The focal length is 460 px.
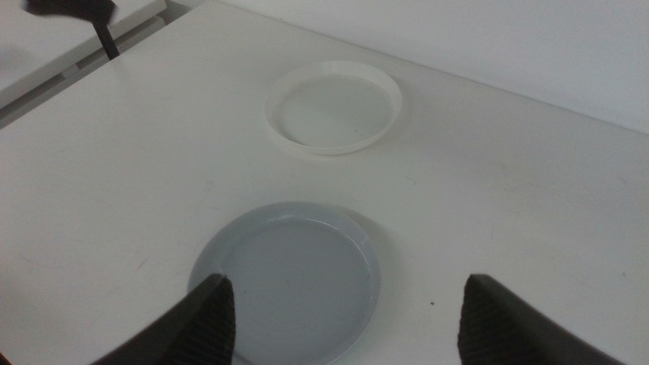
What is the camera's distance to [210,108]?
0.640 m

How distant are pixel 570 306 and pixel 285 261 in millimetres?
272

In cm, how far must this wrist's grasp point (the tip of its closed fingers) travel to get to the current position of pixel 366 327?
30.2

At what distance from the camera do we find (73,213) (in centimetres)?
54.7

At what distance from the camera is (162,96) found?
0.669 m

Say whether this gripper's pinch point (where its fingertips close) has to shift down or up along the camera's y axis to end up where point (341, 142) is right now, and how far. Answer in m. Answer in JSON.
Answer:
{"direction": "up", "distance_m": 0.080}

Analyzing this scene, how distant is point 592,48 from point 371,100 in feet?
0.872

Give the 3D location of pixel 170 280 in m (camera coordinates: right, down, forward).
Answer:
(-0.159, 0.102, 0.475)

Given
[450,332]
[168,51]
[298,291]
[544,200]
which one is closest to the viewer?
[450,332]

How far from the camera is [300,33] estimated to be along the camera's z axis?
2.401 ft

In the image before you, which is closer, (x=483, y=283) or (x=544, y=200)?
(x=483, y=283)

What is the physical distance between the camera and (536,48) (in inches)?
22.80

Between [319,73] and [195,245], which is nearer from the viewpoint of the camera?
[195,245]

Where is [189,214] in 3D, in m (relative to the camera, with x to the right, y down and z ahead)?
(-0.157, 0.038, 0.530)

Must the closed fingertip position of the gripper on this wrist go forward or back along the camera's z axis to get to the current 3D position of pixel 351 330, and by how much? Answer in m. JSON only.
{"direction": "forward", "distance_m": 0.296}

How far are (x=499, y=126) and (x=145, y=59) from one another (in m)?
0.541

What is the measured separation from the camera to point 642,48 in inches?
19.85

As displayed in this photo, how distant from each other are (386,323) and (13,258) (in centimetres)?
41.5

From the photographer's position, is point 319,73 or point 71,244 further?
point 319,73

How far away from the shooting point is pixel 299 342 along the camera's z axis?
0.415 metres

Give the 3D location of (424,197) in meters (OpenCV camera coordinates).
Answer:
(0.111, 0.018, 0.512)

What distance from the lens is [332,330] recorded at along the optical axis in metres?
0.418

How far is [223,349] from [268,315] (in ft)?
1.117

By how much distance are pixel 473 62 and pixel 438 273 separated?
12.90 inches

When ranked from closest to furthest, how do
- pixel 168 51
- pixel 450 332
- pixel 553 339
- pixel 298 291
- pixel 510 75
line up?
pixel 553 339 < pixel 450 332 < pixel 298 291 < pixel 510 75 < pixel 168 51

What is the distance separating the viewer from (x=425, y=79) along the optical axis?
0.637m

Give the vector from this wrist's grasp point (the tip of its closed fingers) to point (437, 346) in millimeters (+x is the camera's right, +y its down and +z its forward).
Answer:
(93, 114, 289)
